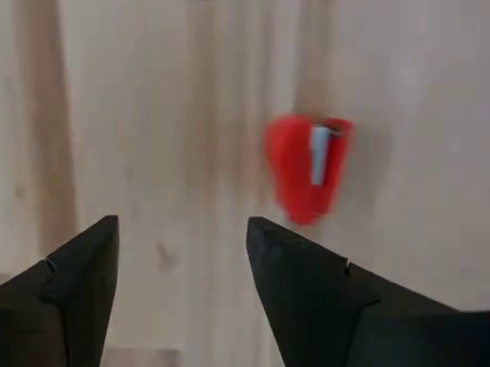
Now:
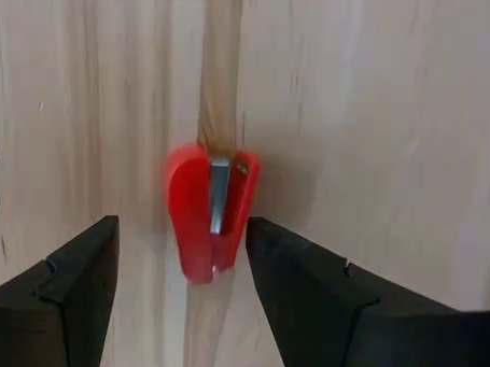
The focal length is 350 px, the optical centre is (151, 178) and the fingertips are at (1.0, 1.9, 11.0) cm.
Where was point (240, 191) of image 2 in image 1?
[335, 147]
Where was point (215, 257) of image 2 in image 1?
[317, 204]
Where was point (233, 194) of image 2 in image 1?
[329, 150]
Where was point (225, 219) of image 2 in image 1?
[325, 173]
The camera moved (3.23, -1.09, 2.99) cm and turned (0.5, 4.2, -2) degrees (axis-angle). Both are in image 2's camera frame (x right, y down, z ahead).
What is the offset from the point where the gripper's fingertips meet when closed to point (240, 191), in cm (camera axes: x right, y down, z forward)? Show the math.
In image 1: (335, 147)
Lens distortion: small
Corrected for the turn = (335, 147) rotated by (-0.5, -4.2, 2) degrees = (304, 157)
Parallax in x = 304 − 240 = 64 px
Pixels from centre = 304 − 151 = 153 px
Depth = (focal length × move right − pixels from centre × move ahead) / parallax = (350 × 3.23 − 153 × 2.99) / 64 = (1130.5 − 457.47) / 64 = 673.03 / 64 = 10.5 cm
Right of the camera = (x − centre x) × depth / focal length = (240 − 151) × 10.5 / 350 = 2.7 cm
Down from the camera = (y − centre y) × depth / focal length = (191 − 178) × 10.5 / 350 = 0.4 cm
From the fingertips = (right, down, depth) − fingertips = (2.7, 0.4, 10.5) − (1.0, 1.9, 11.0) = (1.7, -1.5, -0.5) cm
Would closing now pinch that exact spot? maybe
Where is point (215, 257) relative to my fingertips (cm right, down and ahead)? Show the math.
In image 1: (317, 204)
Lens distortion: small
Corrected for the turn = (317, 204) rotated by (-0.5, -4.2, 2) degrees = (286, 211)
Parallax in x = 286 − 215 = 71 px
Pixels from centre = 286 − 151 = 135 px
Depth = (focal length × move right − pixels from centre × move ahead) / parallax = (350 × 3.23 − 135 × 2.99) / 71 = (1130.5 − 403.65) / 71 = 726.85 / 71 = 10.2 cm
Right of the camera = (x − centre x) × depth / focal length = (215 − 151) × 10.2 / 350 = 1.9 cm
Down from the camera = (y − centre y) × depth / focal length = (257 − 178) × 10.2 / 350 = 2.3 cm
From the fingertips = (right, down, depth) − fingertips = (1.9, 2.3, 10.2) − (1.0, 1.9, 11.0) = (0.9, 0.4, -0.8) cm
Would closing now pinch that exact spot? yes
